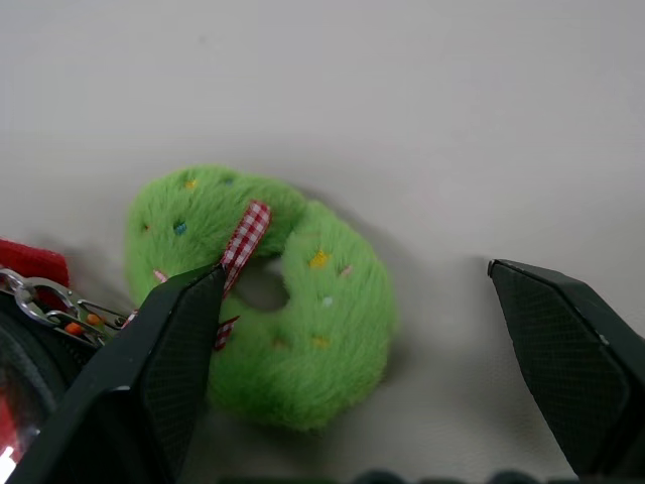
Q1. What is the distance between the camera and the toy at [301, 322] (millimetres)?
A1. 92 millimetres

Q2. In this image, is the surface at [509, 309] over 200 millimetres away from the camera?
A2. no

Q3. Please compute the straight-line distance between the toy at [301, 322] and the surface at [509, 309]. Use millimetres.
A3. 47 millimetres

